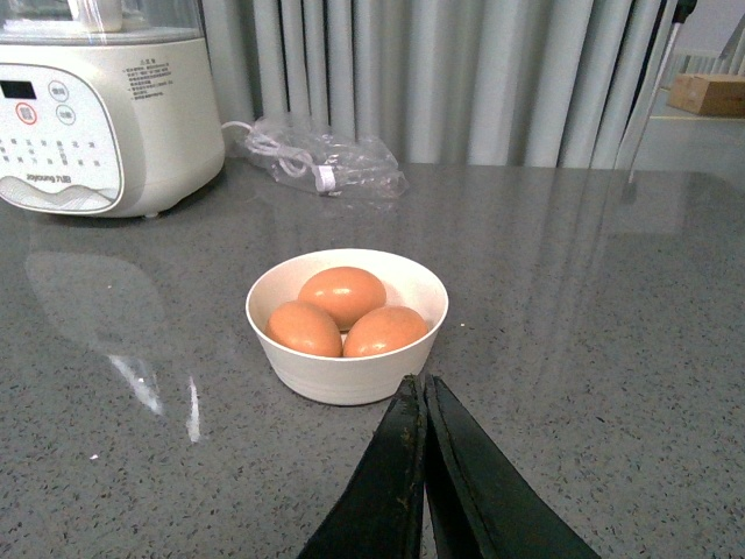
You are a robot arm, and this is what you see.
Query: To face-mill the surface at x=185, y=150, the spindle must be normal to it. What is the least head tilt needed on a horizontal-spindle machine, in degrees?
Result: 1 deg
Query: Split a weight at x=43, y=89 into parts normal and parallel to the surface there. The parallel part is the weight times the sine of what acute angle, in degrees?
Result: 90 deg
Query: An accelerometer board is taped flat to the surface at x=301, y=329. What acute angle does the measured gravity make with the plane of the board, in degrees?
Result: 76 deg
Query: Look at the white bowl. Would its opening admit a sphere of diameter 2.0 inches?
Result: Yep
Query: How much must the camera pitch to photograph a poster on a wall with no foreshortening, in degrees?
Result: 30 deg
